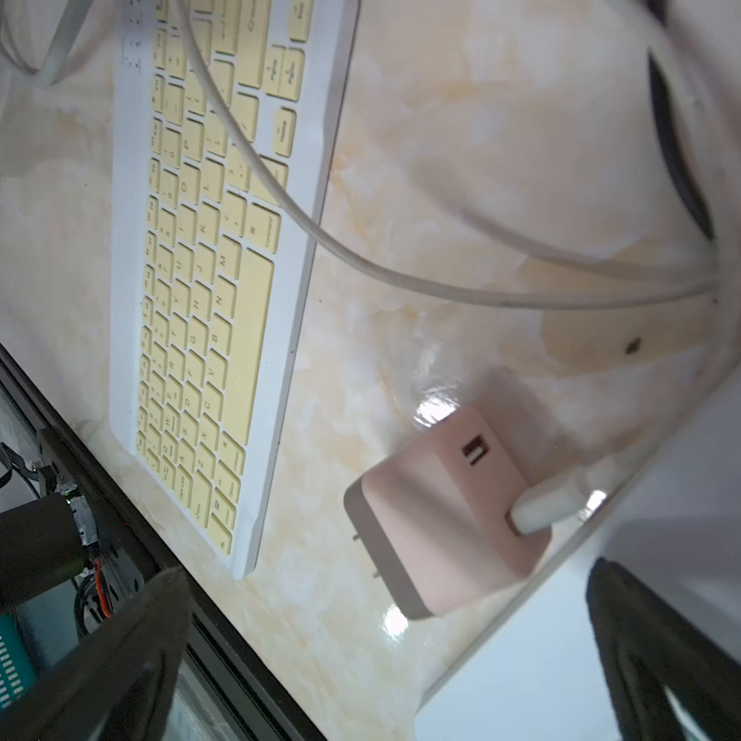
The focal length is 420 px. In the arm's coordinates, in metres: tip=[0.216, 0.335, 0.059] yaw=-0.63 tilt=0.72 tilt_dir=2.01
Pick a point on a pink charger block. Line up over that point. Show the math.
Pink charger block: pixel (430, 502)
Where the gripper would land: (433, 551)
Error right in the picture ~ -0.002 m
Error up in the picture ~ 0.012 m
Picture right, in the arm's axes = (cos(yaw), sin(yaw)) = (cos(-0.63), sin(-0.63)) = (0.808, -0.589)
Picture up, in the arm's axes = (-sin(yaw), cos(yaw)) = (0.589, 0.808)
Move = error right * picture right + error up * picture up = -0.002 * (0.808, -0.589) + 0.012 * (0.589, 0.808) = (0.005, 0.011) m
Goal = tip + move = (0.216, 0.335) + (0.005, 0.011) = (0.221, 0.346) m
Distance to move = sqrt(0.005**2 + 0.011**2) = 0.012 m
Lined up to begin with (within 0.02 m)? 0.012 < 0.02, so yes
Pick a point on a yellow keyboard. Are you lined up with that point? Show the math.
Yellow keyboard: pixel (212, 258)
Where the gripper would land: (433, 551)
Error right in the picture ~ -0.127 m
Error up in the picture ~ 0.077 m
Picture right, in the arm's axes = (cos(yaw), sin(yaw)) = (cos(-0.63), sin(-0.63)) = (0.808, -0.589)
Picture up, in the arm's axes = (-sin(yaw), cos(yaw)) = (0.589, 0.808)
Move = error right * picture right + error up * picture up = -0.127 * (0.808, -0.589) + 0.077 * (0.589, 0.808) = (-0.057, 0.137) m
Goal = tip + move = (0.216, 0.335) + (-0.057, 0.137) = (0.159, 0.472) m
Distance to move = sqrt((-0.057)**2 + 0.137**2) = 0.148 m
Lined up (within 0.02 m)? 0.148 >= 0.02, so no
